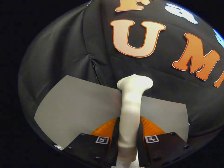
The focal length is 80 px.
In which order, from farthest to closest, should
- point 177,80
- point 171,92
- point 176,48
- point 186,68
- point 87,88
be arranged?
point 171,92, point 177,80, point 186,68, point 176,48, point 87,88

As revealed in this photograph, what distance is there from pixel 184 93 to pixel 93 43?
90.8cm

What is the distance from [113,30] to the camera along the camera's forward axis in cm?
41.6

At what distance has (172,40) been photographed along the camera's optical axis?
252 mm

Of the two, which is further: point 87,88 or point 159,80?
point 159,80

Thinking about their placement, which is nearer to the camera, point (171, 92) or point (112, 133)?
point (112, 133)

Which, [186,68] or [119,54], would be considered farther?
[119,54]

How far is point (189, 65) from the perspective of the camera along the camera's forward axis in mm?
271

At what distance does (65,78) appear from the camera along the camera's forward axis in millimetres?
314

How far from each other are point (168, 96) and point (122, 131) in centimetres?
64.3

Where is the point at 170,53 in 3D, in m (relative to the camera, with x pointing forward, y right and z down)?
(0.316, 0.325, -0.215)

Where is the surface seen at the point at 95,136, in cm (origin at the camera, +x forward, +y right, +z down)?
(7.2, -2.5, 7.2)

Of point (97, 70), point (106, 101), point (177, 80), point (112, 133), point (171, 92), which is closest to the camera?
point (112, 133)

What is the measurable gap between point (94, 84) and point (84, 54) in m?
0.51

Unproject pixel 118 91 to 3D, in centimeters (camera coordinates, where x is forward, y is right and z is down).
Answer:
(23.2, 1.8, 2.7)

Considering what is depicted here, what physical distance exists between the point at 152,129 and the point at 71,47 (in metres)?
0.69

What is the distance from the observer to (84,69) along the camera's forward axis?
0.67m

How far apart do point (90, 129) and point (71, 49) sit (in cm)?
61.4

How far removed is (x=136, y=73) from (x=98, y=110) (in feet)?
1.53

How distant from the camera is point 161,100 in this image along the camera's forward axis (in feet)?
0.62

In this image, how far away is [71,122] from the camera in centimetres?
15.6

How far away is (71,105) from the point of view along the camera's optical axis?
0.20 m

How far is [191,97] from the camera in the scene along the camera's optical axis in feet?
1.27
